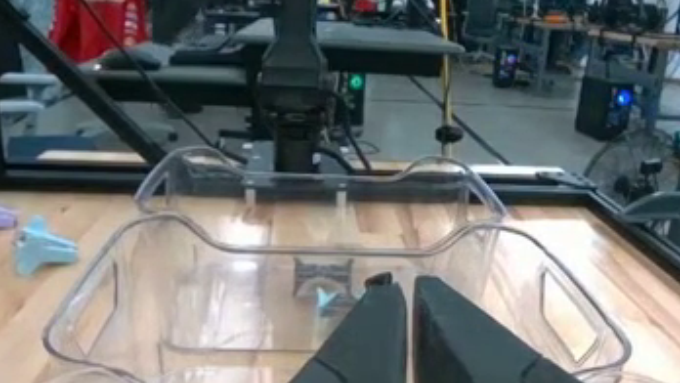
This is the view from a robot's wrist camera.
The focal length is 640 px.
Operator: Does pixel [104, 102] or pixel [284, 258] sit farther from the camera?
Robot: I'd go with pixel [104, 102].
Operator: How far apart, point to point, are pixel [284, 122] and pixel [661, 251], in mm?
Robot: I'd say 431 mm.
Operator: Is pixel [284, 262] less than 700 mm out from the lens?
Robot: Yes.
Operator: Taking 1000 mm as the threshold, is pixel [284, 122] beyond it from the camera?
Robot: No.
